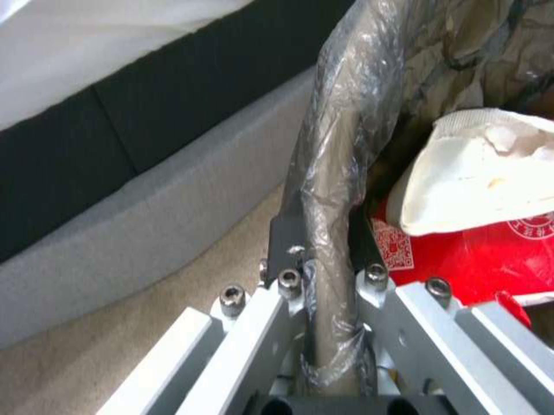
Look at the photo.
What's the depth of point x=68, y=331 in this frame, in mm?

471

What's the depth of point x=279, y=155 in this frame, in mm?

577

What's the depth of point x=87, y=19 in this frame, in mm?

277

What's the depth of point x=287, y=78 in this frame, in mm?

507

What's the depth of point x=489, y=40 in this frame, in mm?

161

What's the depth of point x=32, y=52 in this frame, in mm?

277

